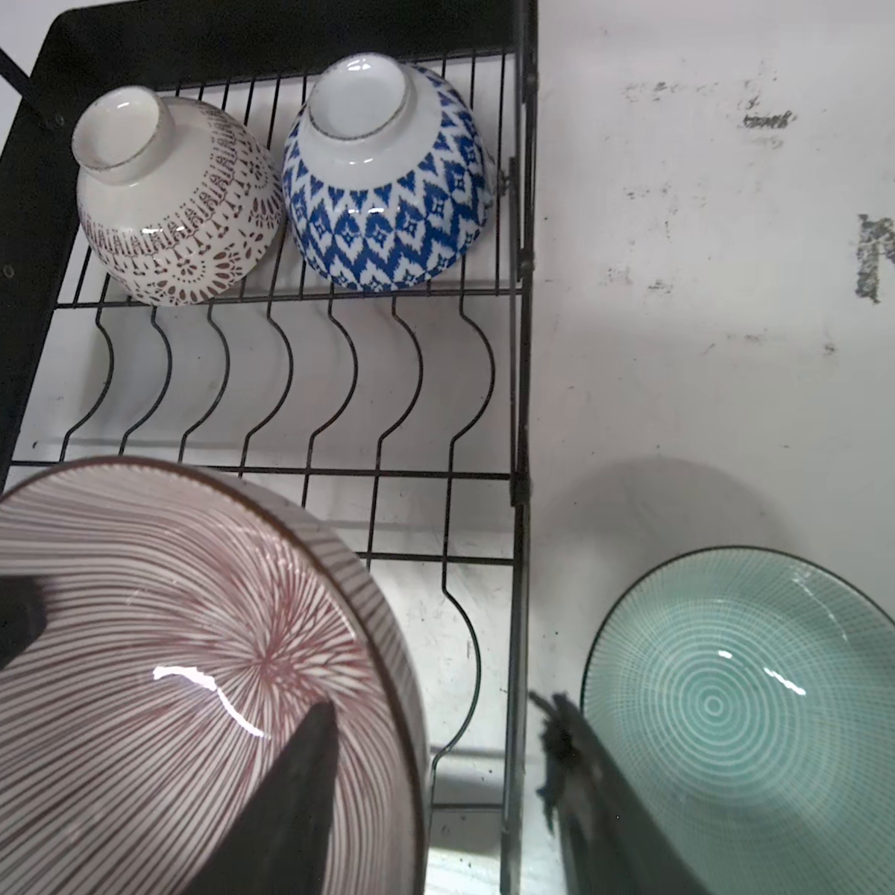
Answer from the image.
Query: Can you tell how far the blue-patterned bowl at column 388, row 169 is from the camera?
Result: 22.4cm.
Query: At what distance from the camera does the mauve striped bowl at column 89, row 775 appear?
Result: 12.4cm.
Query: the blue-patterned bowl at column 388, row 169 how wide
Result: 9.8cm.
